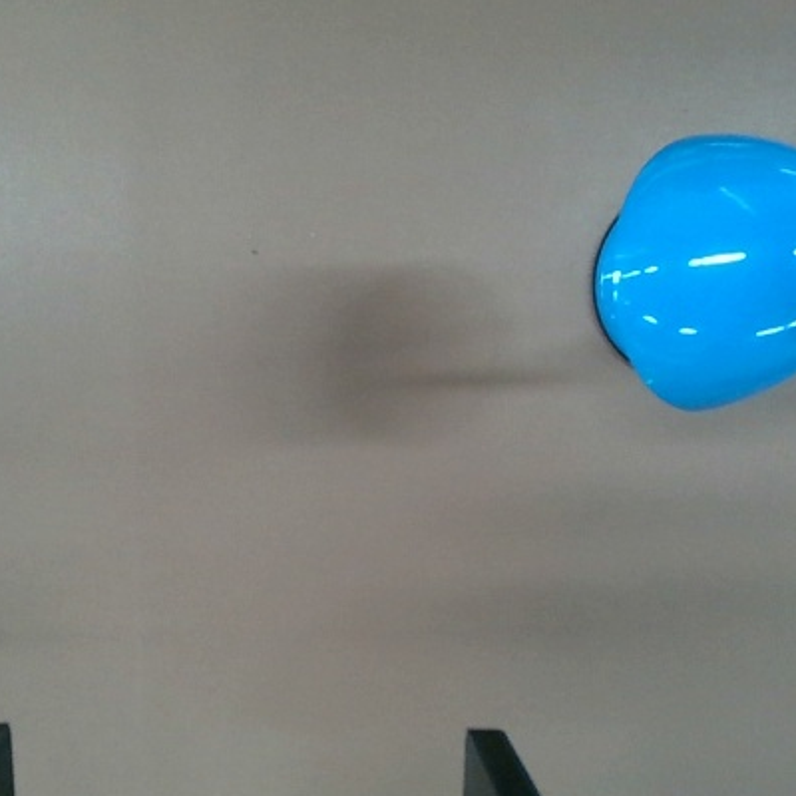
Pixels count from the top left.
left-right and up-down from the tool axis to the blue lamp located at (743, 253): right by 18.1 cm, up by 12.4 cm
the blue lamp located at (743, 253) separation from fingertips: 25.9 cm
